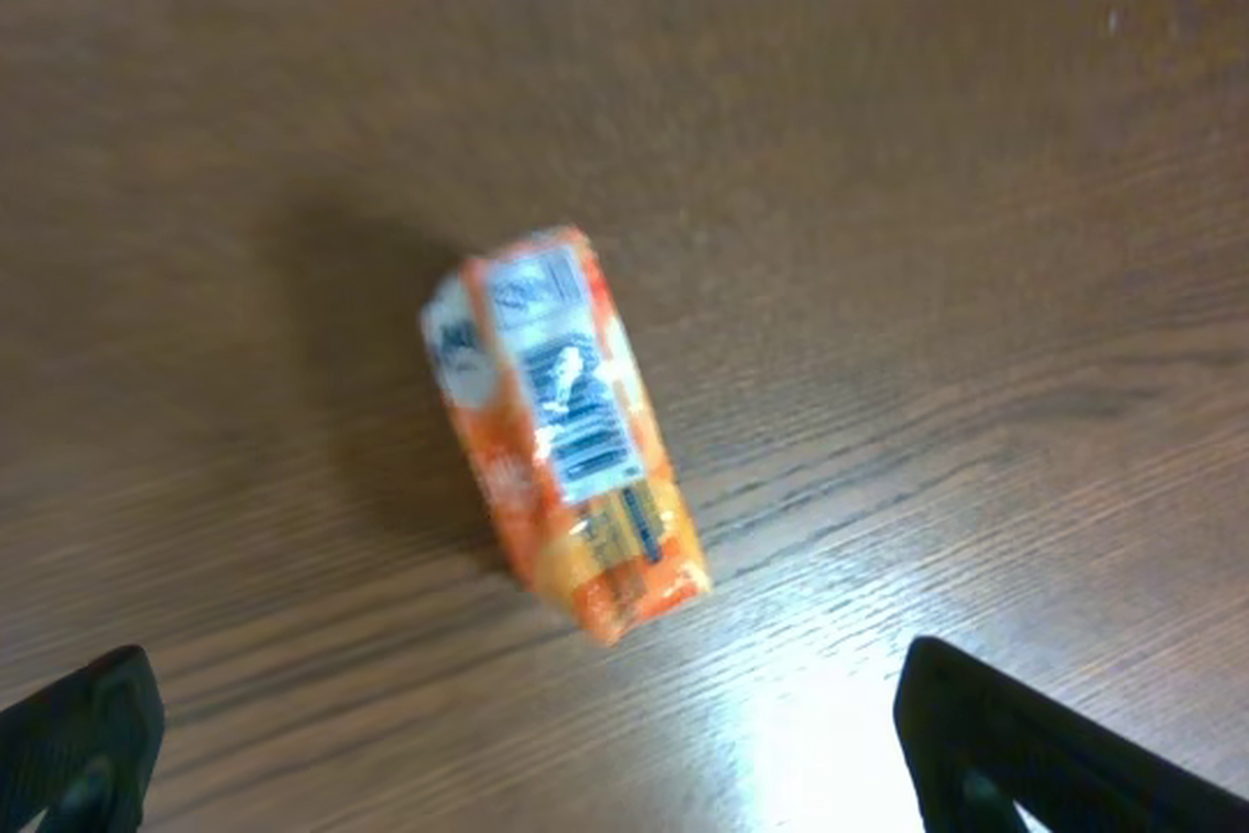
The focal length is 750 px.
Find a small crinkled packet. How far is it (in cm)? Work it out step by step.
Pixel: (519, 320)
Edge pixels: (495, 256), (629, 628)
Span in pixels = sqrt((629 - 495)**2 + (628 - 256)**2) = 395 px
Actual span ~ 7.0 cm
Distance from the camera = focal length * actual span / span in pixels = 750 * 7.0 / 395 = 13.3 cm
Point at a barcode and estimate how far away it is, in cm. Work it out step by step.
Pixel: (595, 461)
Edge pixels: (550, 341), (605, 488)
Span in pixels = sqrt((605 - 550)**2 + (488 - 341)**2) = 157 px
Actual span ~ 2.8 cm
Distance from the camera = focal length * actual span / span in pixels = 750 * 2.8 / 157 = 13.4 cm
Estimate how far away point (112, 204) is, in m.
0.166
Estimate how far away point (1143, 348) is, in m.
0.232
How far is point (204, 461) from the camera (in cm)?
16.9
